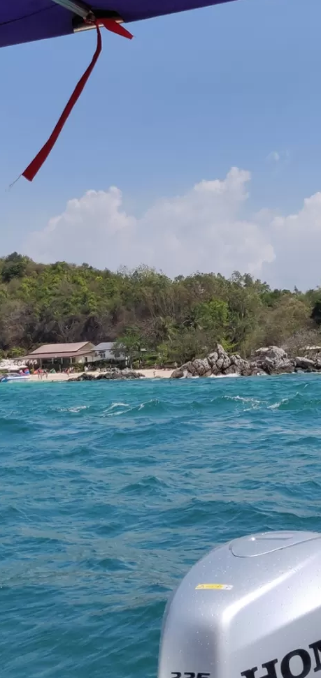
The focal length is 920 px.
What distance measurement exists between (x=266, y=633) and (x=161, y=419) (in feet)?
54.1

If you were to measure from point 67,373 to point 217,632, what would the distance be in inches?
1372

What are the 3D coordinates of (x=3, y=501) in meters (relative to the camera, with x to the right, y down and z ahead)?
(-1.61, 1.64, 9.84)

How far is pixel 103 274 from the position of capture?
44.1 m

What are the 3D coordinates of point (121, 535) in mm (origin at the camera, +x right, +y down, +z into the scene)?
(-306, 1534, 7620)

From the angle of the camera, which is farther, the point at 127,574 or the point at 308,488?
the point at 308,488

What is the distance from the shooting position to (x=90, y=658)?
4.25m

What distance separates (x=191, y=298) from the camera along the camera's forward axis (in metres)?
40.4

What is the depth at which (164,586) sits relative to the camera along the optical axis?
5.62 meters

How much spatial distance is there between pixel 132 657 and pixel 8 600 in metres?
1.69

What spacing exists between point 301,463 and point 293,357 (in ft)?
67.8

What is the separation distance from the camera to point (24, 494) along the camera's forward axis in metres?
10.3

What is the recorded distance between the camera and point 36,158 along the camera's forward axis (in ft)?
3.59

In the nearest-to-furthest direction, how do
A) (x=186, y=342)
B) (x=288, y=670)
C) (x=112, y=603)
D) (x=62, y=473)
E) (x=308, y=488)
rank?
1. (x=288, y=670)
2. (x=112, y=603)
3. (x=308, y=488)
4. (x=62, y=473)
5. (x=186, y=342)

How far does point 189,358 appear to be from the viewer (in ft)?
119

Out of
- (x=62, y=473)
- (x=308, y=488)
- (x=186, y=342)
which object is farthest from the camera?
(x=186, y=342)

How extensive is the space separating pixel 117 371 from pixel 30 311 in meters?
7.24

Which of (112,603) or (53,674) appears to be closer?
(53,674)

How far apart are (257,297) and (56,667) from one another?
36.4m

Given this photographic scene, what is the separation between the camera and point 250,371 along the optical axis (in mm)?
31953

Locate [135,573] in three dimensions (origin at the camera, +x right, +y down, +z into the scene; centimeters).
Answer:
(-15, 146, 609)

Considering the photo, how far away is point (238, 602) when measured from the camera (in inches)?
55.7
